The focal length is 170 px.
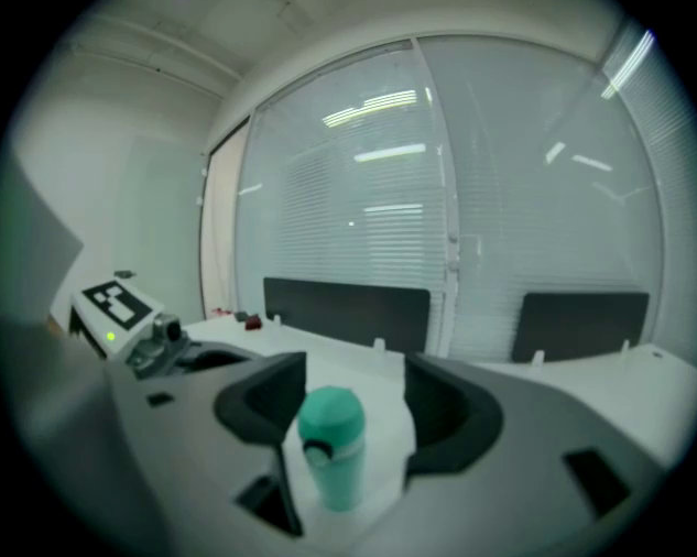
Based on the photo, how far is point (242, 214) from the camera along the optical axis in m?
0.969

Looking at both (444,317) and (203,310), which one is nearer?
(444,317)

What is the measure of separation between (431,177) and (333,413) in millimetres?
658

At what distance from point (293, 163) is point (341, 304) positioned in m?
0.761

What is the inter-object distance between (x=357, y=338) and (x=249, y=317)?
23.90 inches

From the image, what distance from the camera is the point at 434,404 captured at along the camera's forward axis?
6.1 cm

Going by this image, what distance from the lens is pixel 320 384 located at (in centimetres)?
41.9

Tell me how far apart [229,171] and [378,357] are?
192.1 cm

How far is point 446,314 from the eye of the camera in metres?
0.493

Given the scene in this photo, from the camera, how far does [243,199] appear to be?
3.142 ft

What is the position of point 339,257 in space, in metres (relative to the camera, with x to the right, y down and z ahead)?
(-0.036, -0.087, 0.667)

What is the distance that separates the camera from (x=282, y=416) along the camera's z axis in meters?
0.063

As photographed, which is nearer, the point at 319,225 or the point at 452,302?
the point at 452,302

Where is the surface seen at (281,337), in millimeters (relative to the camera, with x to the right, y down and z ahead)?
(-301, 265, 694)

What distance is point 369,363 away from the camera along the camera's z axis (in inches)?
20.39

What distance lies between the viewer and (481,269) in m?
0.443

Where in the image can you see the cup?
[329,447]

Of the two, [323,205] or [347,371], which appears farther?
[323,205]
